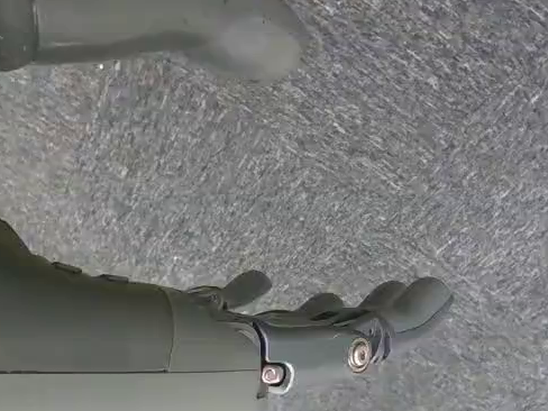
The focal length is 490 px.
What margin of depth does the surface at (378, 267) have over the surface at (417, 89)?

16.9 centimeters

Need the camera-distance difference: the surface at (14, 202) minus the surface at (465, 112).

33.9 centimeters

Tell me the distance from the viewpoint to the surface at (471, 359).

85.0 centimeters

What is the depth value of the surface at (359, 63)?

64.3 centimeters

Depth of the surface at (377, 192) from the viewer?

73.5 centimeters

